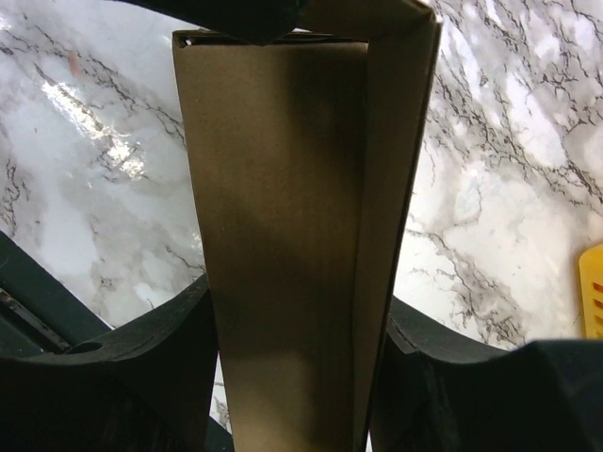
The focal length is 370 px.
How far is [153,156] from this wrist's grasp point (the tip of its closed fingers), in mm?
112

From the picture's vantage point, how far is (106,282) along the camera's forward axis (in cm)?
21.8

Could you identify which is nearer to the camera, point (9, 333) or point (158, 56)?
point (158, 56)

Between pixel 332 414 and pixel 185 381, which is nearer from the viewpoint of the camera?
pixel 185 381

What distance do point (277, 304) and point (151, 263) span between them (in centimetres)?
13.1

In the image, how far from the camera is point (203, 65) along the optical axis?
0.092 meters

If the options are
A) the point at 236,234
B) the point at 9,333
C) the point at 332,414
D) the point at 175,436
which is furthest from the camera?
the point at 9,333

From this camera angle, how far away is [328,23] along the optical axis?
7.4 cm

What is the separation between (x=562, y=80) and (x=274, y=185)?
0.233 m

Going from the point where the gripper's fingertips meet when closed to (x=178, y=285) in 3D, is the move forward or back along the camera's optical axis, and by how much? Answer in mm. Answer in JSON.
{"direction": "forward", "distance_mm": 77}

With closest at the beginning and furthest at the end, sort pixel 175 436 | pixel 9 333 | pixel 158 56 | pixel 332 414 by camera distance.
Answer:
pixel 175 436
pixel 332 414
pixel 158 56
pixel 9 333

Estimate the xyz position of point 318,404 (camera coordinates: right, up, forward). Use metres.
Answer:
(0.005, -0.063, 0.131)

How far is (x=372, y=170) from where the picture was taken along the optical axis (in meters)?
0.090

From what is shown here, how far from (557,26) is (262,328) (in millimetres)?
253

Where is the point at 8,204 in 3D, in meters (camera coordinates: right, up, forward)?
(-0.160, 0.013, 0.198)

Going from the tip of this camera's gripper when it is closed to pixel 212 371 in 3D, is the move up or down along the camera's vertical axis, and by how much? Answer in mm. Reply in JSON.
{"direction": "down", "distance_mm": 29}

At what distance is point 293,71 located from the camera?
92 mm

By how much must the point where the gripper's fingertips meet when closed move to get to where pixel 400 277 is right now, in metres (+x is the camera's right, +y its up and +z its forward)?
(0.072, -0.014, 0.102)

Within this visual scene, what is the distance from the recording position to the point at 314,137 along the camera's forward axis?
0.098 metres

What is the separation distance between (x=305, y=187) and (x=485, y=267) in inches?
8.14

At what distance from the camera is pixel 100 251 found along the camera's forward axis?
21.3 cm

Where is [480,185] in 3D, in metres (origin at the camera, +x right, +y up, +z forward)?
(0.117, 0.028, 0.244)

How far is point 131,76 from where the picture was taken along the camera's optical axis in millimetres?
193

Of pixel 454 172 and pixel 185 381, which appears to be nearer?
pixel 185 381

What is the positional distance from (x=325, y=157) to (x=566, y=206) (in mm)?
241

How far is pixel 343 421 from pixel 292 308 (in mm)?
51

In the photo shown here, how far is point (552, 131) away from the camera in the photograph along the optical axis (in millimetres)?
243
